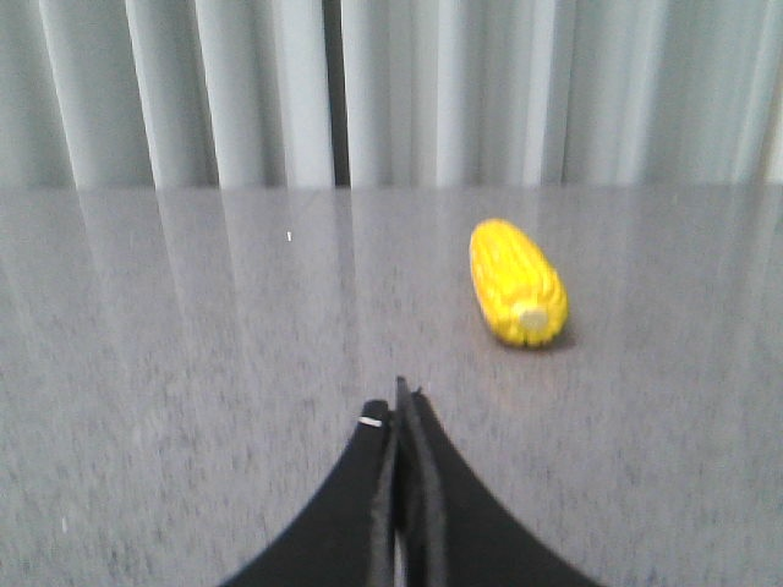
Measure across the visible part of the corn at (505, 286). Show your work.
Actual span ≈ 5.0 cm
Edge pixels: (478, 300), (549, 264)
Span in pixels = sqrt((549 - 478)^2 + (300 - 264)^2) = 80 px
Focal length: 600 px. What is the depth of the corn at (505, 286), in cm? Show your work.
Distance = focal length * actual span / span in pixels = 600 * 5.0 / 80 = 37.5 cm
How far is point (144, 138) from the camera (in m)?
0.794
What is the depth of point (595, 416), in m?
0.306
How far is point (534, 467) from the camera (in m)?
0.272
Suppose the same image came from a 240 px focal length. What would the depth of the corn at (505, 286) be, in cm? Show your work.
Distance = focal length * actual span / span in pixels = 240 * 5.0 / 80 = 15.0 cm
